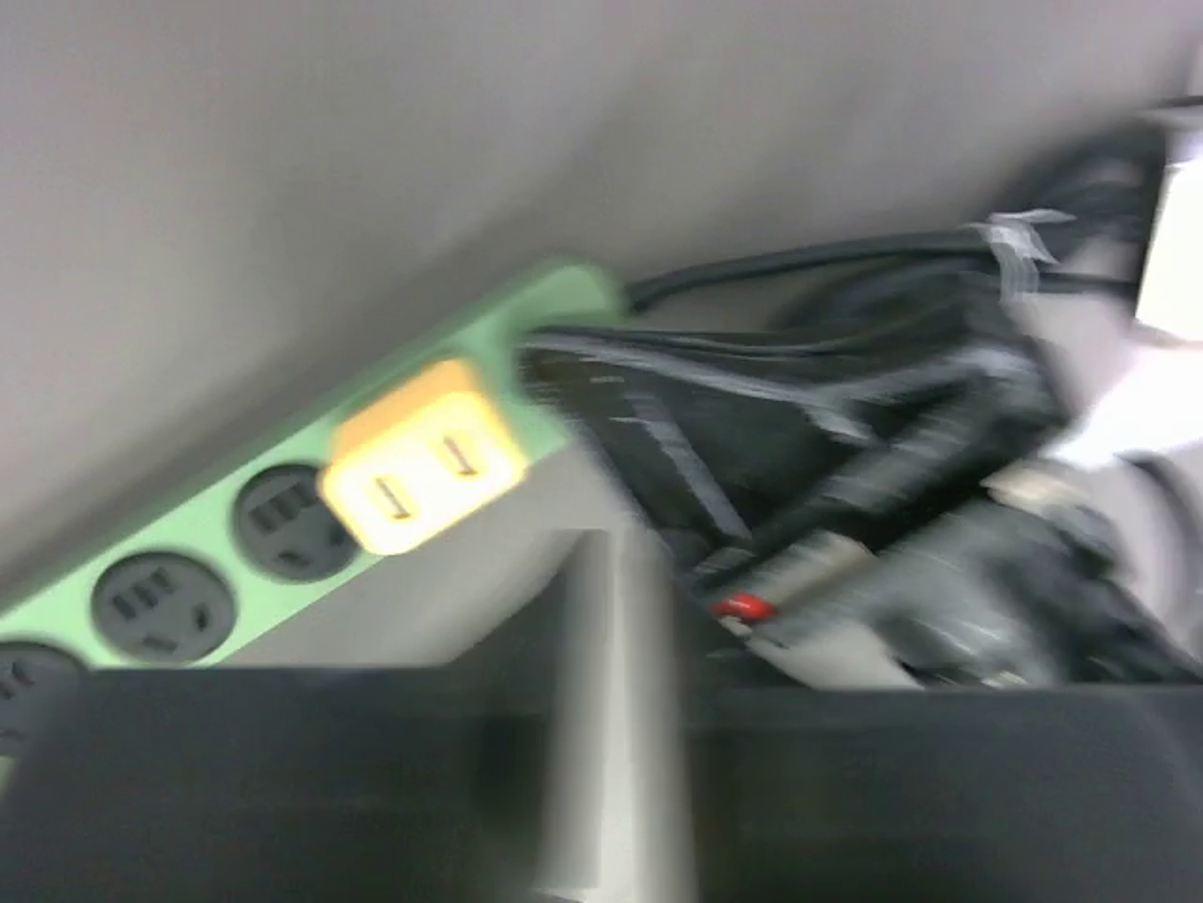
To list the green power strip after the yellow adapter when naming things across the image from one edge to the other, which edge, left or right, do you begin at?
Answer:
right
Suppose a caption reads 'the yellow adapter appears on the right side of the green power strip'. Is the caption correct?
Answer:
yes
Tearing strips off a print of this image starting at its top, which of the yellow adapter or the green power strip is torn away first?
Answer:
the yellow adapter
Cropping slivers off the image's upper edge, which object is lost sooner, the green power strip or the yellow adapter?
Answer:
the yellow adapter
